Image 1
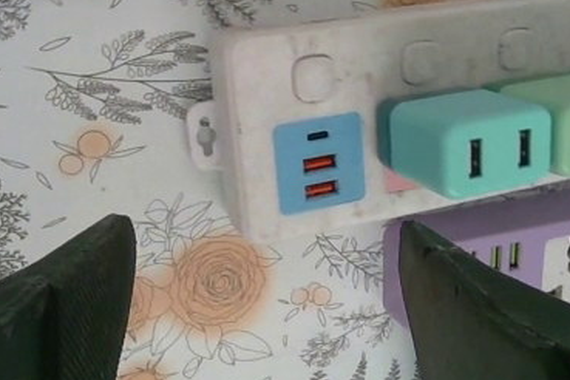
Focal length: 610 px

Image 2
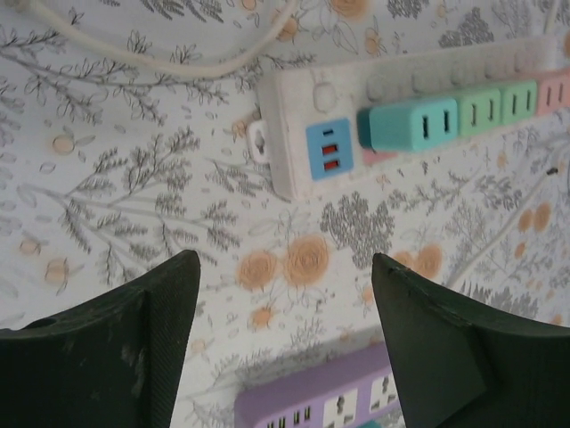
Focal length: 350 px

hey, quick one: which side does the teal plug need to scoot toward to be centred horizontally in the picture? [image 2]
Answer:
Left
